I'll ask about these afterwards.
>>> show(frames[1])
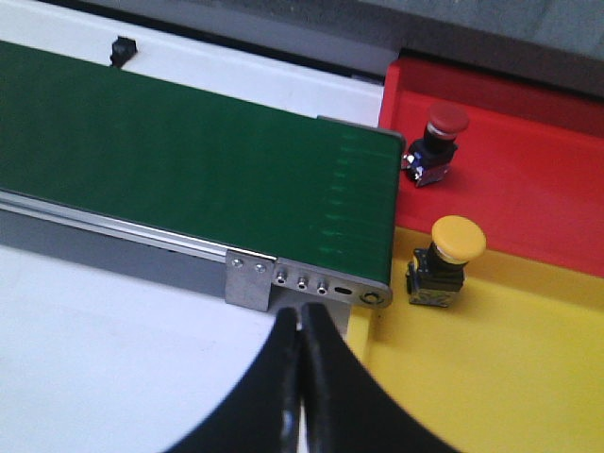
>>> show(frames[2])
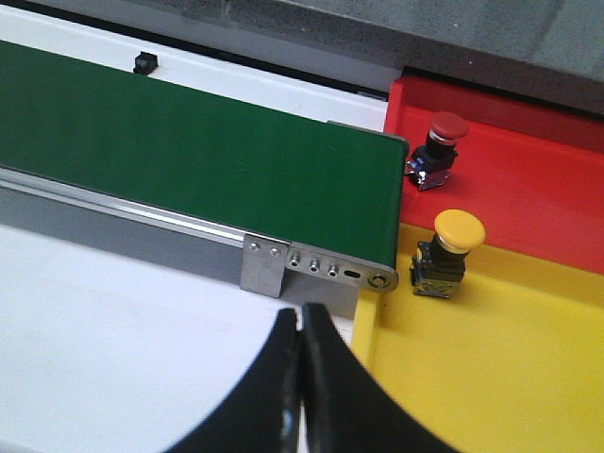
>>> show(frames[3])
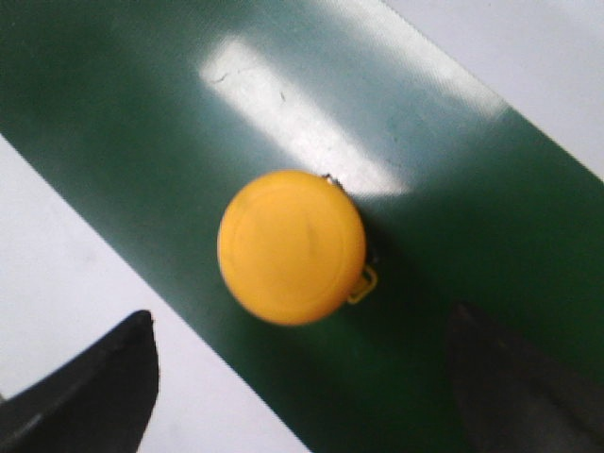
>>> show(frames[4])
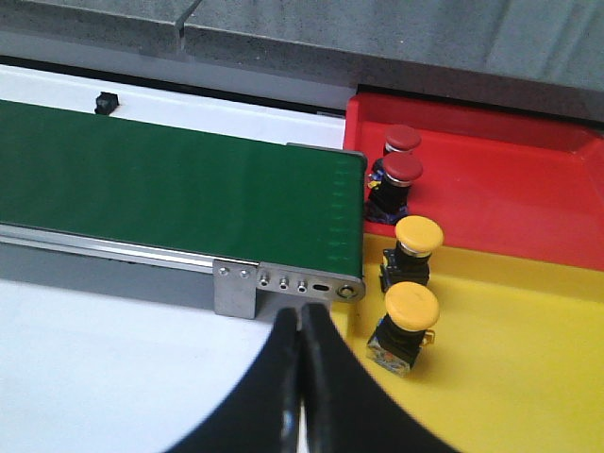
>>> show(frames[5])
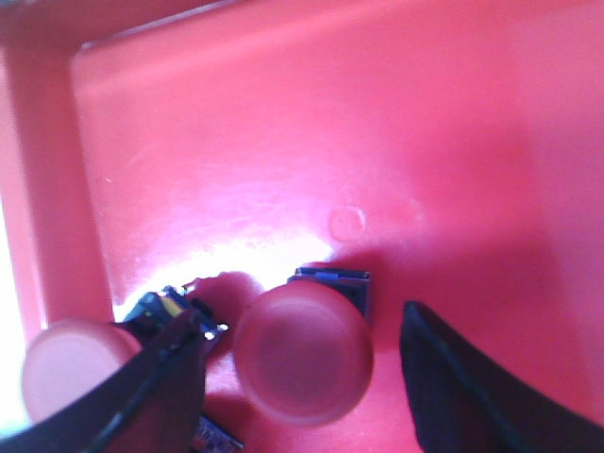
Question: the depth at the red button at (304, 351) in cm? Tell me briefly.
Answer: It's 12.1 centimetres away.

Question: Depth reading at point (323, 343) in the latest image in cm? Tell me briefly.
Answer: The depth is 12.0 centimetres.

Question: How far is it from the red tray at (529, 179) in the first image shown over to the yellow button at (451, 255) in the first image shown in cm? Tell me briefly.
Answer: That's roughly 22.4 centimetres.

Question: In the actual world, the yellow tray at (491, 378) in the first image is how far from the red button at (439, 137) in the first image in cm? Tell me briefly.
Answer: About 20.2 centimetres apart.

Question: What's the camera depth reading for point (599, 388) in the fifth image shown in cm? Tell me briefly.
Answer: It's roughly 17.7 centimetres from the lens.

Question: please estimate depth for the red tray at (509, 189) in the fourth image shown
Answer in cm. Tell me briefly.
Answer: Maybe 53.8 centimetres.

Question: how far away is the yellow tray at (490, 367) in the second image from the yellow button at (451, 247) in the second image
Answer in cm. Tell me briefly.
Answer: ~9.9 centimetres

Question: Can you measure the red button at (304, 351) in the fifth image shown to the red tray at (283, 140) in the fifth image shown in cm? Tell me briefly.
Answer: Roughly 10.7 centimetres.

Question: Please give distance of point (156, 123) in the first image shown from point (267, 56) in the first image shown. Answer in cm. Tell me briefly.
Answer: About 24.7 centimetres, straight-line.

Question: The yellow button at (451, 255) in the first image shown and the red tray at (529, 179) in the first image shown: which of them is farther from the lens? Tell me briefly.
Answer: Looks like the red tray.

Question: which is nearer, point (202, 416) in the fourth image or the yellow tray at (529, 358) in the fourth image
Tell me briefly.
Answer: Point (202, 416) in the fourth image is the nearer one.

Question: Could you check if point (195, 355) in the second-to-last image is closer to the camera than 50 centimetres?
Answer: yes

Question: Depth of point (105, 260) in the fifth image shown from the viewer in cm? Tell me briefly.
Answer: 21.4 centimetres or so.

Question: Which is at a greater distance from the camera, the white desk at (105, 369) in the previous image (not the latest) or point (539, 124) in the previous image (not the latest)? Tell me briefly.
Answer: My answer is point (539, 124) in the previous image (not the latest).

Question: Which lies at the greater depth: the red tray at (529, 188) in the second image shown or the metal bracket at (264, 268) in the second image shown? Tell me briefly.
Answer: That's the red tray.

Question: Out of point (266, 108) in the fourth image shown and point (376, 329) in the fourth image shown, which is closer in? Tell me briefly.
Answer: It looks like point (376, 329) in the fourth image shown is nearer.

